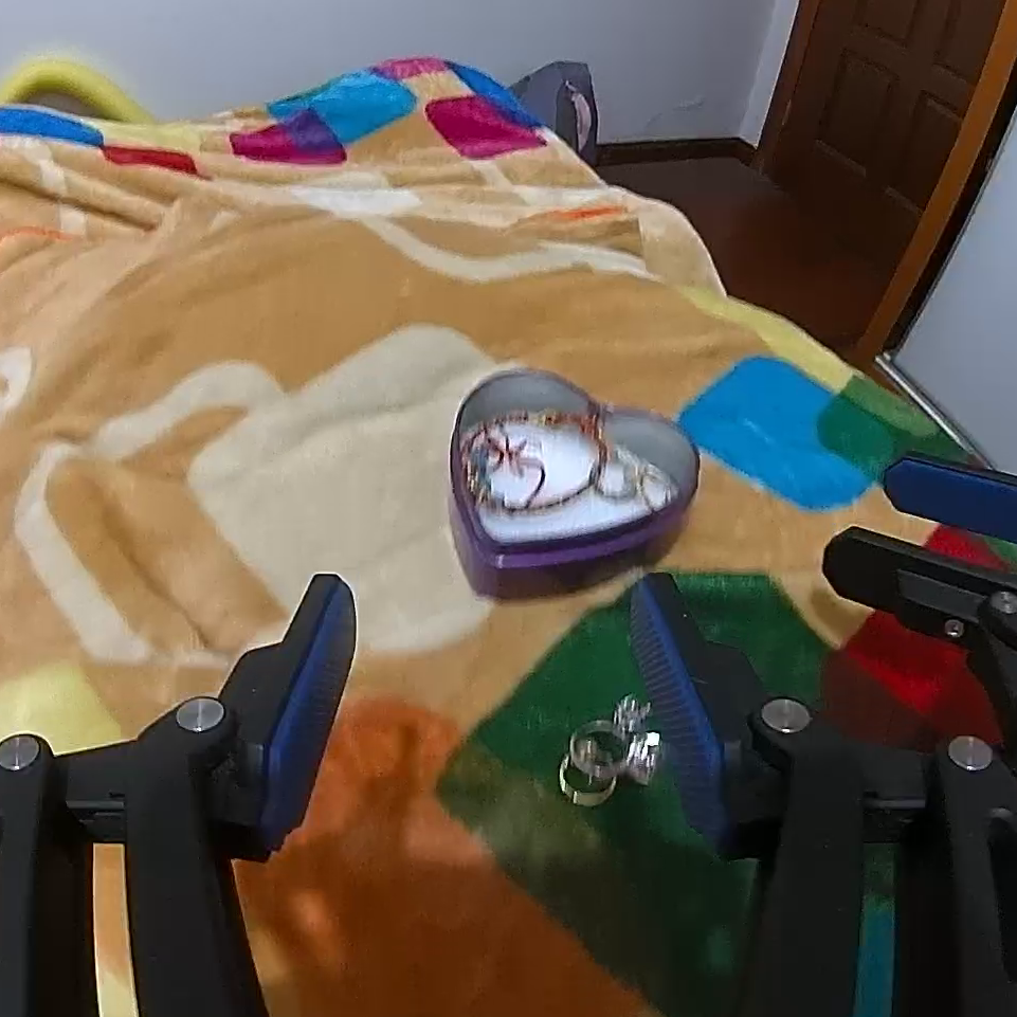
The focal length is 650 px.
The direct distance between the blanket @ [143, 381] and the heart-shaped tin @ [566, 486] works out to 20.7 centimetres.
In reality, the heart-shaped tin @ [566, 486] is 9.7 centimetres wide.
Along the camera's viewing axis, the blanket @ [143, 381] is 28.5 centimetres out.
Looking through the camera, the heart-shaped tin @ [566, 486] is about 25.9 centimetres away.
